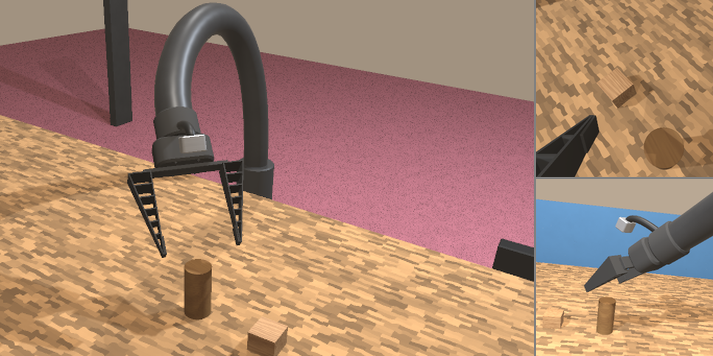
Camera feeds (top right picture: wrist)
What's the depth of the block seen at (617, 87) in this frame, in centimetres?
25.8 cm from the camera.

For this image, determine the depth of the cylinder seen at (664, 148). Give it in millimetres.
I'd say 153 mm.

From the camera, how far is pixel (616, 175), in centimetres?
Around 22.7 cm.

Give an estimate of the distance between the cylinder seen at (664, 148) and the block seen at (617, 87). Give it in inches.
That's roughly 5.1 in.

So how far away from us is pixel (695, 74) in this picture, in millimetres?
272 mm or so.

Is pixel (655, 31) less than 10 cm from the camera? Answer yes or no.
No

